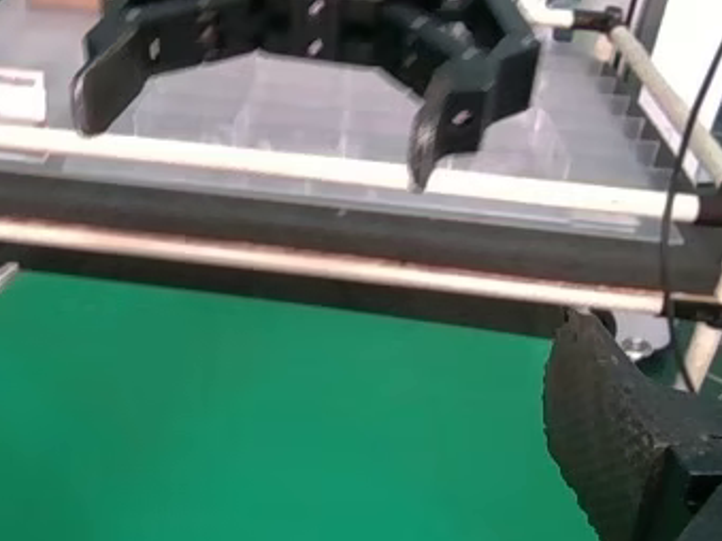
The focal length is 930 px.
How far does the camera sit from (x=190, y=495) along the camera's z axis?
623 millimetres

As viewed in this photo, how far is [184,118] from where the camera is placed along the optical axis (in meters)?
1.135

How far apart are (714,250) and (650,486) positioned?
3.062 ft

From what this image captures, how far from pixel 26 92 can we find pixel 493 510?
2.289 feet

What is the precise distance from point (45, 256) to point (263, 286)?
0.267 meters

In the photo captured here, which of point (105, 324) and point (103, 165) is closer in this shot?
point (105, 324)

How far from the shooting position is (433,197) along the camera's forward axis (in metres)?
1.056

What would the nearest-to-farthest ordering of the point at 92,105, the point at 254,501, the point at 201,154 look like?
the point at 92,105
the point at 254,501
the point at 201,154

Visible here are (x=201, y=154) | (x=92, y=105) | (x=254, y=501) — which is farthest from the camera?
(x=201, y=154)

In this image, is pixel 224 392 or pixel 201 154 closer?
pixel 224 392

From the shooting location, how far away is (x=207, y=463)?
65.2 cm

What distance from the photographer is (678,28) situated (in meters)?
1.721

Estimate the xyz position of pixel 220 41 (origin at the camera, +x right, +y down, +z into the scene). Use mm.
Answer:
(-50, -80, 324)

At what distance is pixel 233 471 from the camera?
64.8 centimetres

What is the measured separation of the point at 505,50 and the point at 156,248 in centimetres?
78.9

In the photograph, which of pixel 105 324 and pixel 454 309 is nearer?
pixel 105 324

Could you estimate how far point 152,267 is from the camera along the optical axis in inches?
41.81

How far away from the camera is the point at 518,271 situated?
1.037 meters

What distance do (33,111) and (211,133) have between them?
0.212 m

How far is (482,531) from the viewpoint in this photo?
64.3 centimetres

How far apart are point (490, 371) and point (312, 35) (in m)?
0.513

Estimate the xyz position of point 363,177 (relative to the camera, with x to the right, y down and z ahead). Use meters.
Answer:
(-0.003, -0.096, 0.979)

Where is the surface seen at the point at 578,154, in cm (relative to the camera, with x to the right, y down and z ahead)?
(25.4, -13.9, 118.1)
